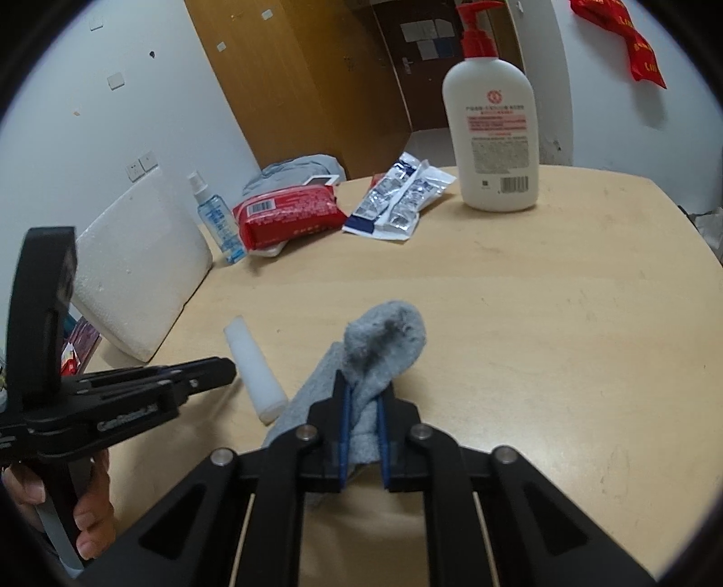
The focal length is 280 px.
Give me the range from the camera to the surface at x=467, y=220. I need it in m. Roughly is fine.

0.24 m

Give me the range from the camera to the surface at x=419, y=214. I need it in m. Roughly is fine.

0.26 m

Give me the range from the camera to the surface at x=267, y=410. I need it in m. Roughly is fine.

0.15 m

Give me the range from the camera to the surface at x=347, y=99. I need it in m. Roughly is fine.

1.46 m

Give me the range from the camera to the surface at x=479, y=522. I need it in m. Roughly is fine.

0.04 m

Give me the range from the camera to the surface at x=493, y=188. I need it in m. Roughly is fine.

0.21 m

